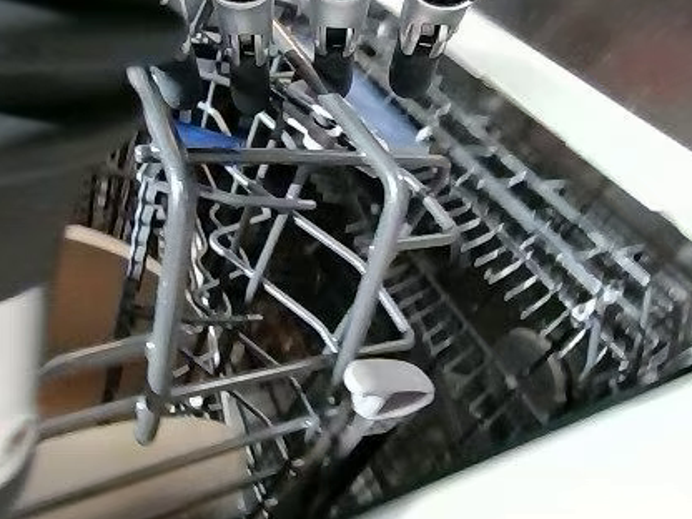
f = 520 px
How far is pixel 243,82 to pixel 79,122?
A. 133 millimeters B. 92 millimeters C. 64 millimeters D. 44 millimeters
=> A. 133 millimeters
How far is pixel 4,290 from me, looking through this camera?
A. 24 millimeters B. 69 millimeters C. 15 millimeters D. 41 millimeters
=> B. 69 millimeters
How far is pixel 34,17 from me, looking through this camera?
A. 50 millimeters B. 25 millimeters
=> A. 50 millimeters
closest to cam between pixel 24,444 and pixel 20,248?
A. pixel 20,248 B. pixel 24,444
=> A. pixel 20,248
Check which of pixel 79,122 and pixel 243,82 is farther from the camera.
A. pixel 243,82 B. pixel 79,122
=> A. pixel 243,82
Is pixel 60,9 more than 30 millimeters from where the picture was taken?
A. No B. Yes
=> B. Yes
